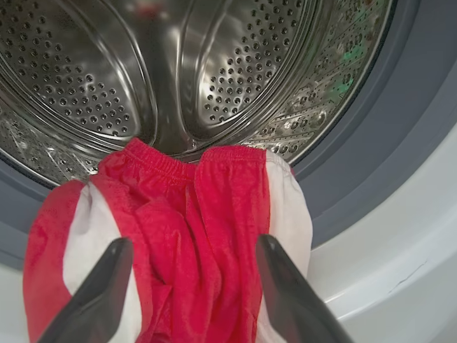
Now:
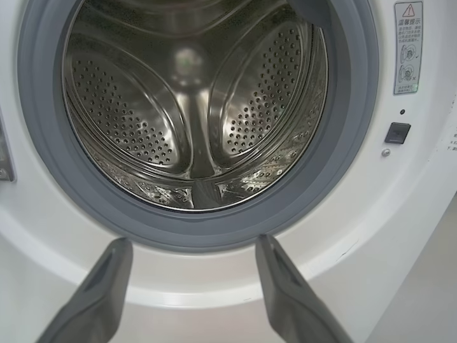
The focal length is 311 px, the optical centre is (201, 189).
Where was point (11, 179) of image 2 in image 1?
out of view
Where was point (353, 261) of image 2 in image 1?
[415, 291]
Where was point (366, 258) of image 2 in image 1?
[434, 284]
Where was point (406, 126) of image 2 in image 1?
out of view
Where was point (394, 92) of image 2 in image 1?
out of view
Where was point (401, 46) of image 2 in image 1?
out of view
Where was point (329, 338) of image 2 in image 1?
on the gripper
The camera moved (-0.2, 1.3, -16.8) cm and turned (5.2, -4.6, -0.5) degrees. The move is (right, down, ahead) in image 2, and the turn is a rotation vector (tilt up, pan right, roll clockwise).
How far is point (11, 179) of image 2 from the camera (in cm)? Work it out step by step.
In image 1: out of view, so can't triangulate
Depth ≈ 31.4 cm
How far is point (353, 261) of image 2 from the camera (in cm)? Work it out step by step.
In image 1: (415, 291)
Lens distortion: too large to triangulate
Depth ≈ 39.1 cm
